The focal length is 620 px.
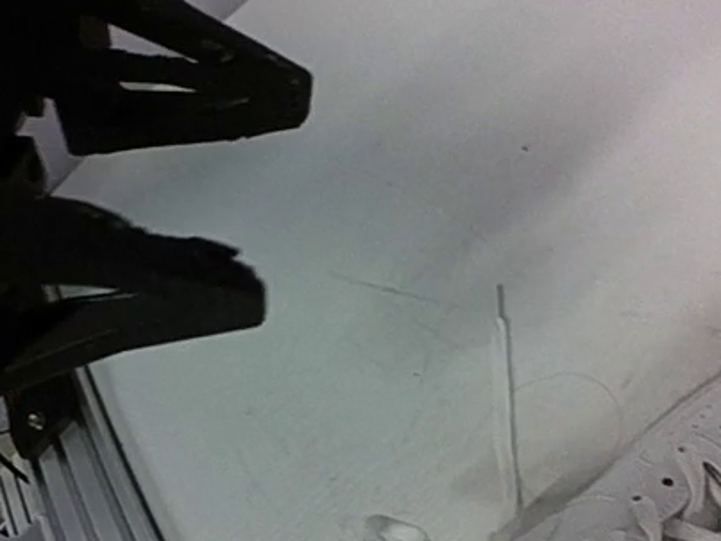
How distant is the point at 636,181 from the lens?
0.325 m

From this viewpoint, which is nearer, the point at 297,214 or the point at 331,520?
the point at 331,520

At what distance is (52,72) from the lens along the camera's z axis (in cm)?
14.4

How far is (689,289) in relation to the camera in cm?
28.8

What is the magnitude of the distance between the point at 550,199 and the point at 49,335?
29.0 cm

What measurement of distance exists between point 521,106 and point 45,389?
399 millimetres

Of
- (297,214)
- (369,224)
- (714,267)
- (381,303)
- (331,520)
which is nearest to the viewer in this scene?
(714,267)

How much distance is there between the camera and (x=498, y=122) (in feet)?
1.244

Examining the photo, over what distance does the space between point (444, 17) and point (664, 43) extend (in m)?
0.165

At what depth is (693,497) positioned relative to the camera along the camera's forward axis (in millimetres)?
185

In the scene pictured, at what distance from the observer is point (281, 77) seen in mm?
142

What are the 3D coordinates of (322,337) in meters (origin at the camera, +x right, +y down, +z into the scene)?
(-0.022, 0.040, 0.367)

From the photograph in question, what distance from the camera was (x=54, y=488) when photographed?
1.302 feet

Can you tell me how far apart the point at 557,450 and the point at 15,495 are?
1.325 feet

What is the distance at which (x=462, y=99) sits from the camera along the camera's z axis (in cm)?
39.9

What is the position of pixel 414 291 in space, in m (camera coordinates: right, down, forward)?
(0.031, 0.012, 0.355)

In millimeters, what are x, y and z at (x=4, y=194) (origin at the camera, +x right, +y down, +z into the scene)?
(-59, -14, 91)

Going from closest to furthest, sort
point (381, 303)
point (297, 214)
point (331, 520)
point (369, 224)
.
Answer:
point (331, 520)
point (381, 303)
point (369, 224)
point (297, 214)

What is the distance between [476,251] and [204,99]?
0.738 feet

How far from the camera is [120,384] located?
42.3cm

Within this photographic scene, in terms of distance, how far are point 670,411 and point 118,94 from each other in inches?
10.61

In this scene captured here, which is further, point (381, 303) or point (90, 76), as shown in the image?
point (381, 303)

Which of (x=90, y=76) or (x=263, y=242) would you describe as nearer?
(x=90, y=76)
